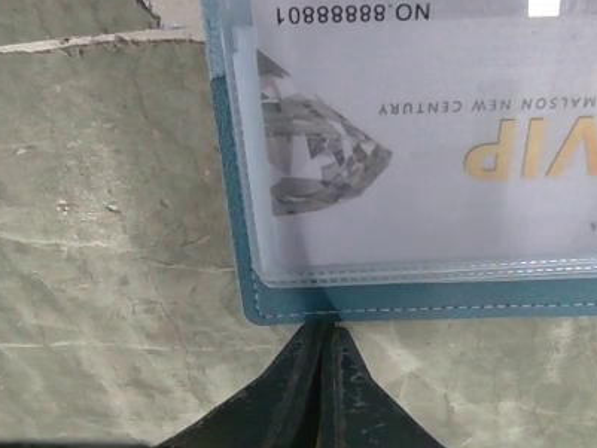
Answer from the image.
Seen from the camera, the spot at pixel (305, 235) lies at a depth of 134 mm.
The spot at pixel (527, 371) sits 159 mm from the camera.
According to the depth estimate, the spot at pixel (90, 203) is 135 mm from the camera.
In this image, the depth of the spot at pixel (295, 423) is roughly 87 mm.
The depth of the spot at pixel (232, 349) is 155 mm.
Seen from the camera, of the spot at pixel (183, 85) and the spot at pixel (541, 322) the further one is the spot at pixel (541, 322).
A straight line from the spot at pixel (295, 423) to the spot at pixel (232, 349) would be 71 mm long.
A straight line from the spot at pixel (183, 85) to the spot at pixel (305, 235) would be 38 mm long.
